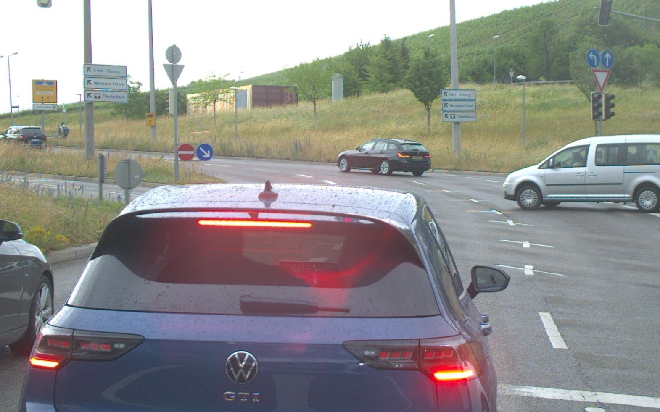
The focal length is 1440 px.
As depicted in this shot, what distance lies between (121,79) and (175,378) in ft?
180

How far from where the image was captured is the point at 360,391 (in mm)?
4711

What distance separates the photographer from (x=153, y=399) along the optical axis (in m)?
4.69

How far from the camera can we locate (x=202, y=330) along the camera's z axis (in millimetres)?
4872

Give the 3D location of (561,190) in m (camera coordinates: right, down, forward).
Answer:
(5.66, -0.37, 35.19)

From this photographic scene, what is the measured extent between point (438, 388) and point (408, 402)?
0.11m

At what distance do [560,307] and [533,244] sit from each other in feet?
30.5

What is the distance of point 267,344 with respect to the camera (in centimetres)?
473

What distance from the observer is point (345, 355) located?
184 inches

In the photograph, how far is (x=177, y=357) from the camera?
15.5 feet

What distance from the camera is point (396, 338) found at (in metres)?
4.75

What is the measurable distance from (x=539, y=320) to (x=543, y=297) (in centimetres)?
241

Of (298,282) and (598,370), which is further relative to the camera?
(598,370)

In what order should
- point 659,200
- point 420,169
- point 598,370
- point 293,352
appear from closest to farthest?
point 293,352, point 598,370, point 659,200, point 420,169

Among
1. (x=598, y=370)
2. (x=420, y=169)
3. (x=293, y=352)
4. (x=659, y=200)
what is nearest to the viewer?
(x=293, y=352)

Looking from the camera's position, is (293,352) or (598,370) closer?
(293,352)

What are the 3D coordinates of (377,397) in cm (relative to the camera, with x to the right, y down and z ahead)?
(15, 62, 467)

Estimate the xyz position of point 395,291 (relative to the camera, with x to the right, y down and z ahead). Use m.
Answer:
(0.22, 0.29, 4.92)

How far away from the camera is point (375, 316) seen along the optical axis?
15.5ft

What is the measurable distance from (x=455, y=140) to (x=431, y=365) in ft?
227

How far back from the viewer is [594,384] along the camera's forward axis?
10674mm

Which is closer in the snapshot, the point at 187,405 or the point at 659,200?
the point at 187,405

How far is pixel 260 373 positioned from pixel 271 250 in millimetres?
491
